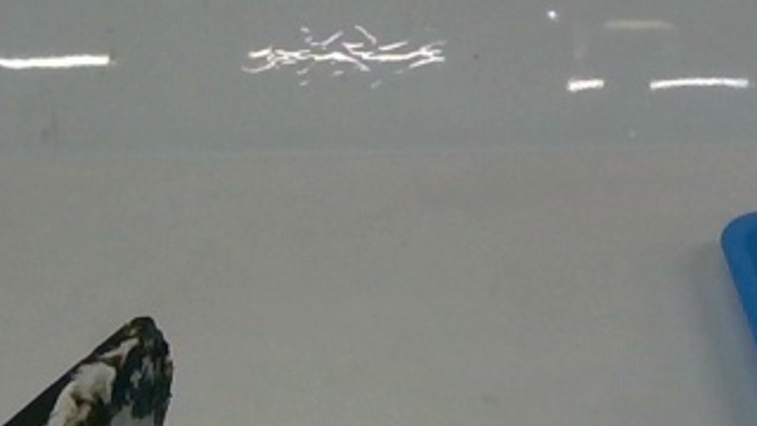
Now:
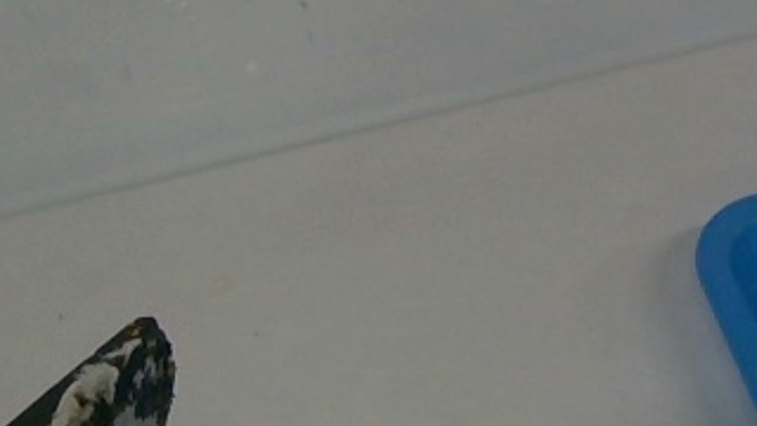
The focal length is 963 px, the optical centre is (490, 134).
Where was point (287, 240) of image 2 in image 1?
[432, 205]
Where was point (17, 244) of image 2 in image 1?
[241, 178]
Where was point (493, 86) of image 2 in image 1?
[596, 145]
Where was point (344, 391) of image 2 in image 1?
[458, 288]
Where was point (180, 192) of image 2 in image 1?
[360, 168]
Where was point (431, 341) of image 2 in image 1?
[525, 272]
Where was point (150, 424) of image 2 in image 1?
on the gripper
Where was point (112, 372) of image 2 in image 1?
on the gripper
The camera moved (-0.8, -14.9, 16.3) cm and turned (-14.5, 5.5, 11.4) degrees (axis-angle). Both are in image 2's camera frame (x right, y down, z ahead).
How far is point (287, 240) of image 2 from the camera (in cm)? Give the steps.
Match in image 1: (432, 205)
Lens distortion: small
With the camera's turn undone = (432, 205) rotated by (14.5, -5.5, -11.4) degrees = (328, -20)
Parallax in y = -20 - 240 = -260 px
Pixels from centre = -20 - 134 = -154 px
Depth = (focal length * move down - pixels from centre * move ahead) / parallax = (963 * (-14.9) - (-154) * 16.3) / (-260) = (-14348.7 - (-2510.2)) / (-260) = -11838.5 / (-260) = 45.5 cm
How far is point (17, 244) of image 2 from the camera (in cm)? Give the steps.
Match in image 1: (241, 178)
Lens distortion: small
With the camera's turn undone = (241, 178) rotated by (14.5, -5.5, -11.4) degrees = (125, -9)
Parallax in y = -9 - 244 = -253 px
Pixels from centre = -9 - 134 = -143 px
Depth = (focal length * move down - pixels from centre * move ahead) / parallax = (963 * (-14.9) - (-143) * 16.3) / (-253) = (-14348.7 - (-2330.9)) / (-253) = -12017.8 / (-253) = 47.5 cm
